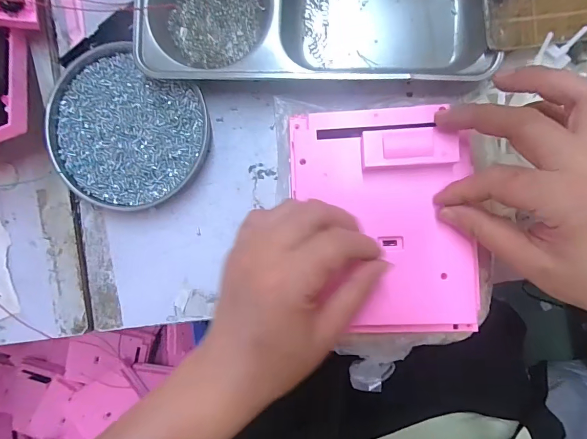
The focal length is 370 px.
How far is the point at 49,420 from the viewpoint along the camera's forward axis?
764 mm

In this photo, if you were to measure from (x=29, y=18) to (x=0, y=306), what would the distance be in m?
0.249

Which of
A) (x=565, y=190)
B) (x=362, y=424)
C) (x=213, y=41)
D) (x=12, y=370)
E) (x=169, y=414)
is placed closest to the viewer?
(x=565, y=190)

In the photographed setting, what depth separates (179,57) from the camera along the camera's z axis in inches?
12.57

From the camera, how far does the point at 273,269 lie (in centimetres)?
19.1

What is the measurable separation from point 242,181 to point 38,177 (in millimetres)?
184

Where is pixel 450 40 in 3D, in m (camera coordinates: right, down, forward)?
(0.131, -0.150, 0.309)

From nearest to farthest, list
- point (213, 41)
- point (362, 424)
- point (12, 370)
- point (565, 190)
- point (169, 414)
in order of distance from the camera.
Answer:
point (565, 190) < point (169, 414) < point (213, 41) < point (362, 424) < point (12, 370)

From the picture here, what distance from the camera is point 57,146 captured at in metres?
0.321

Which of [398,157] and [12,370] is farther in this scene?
[12,370]

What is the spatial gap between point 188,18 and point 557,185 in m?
0.302

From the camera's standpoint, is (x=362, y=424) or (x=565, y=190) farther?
(x=362, y=424)

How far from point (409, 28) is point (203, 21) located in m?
0.176

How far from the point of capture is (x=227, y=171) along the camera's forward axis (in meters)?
0.329

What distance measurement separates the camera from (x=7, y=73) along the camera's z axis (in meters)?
0.292

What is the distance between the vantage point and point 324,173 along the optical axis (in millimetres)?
262

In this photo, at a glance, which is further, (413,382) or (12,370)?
(12,370)

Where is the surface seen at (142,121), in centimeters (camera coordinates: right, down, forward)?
(-13.1, -8.5, 32.4)

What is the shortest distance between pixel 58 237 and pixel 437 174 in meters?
0.321

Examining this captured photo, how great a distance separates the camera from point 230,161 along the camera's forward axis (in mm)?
329

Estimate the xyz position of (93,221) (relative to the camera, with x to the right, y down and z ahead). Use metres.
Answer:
(-0.182, 0.002, 0.341)

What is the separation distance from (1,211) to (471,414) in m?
0.471

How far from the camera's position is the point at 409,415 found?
1.268 feet
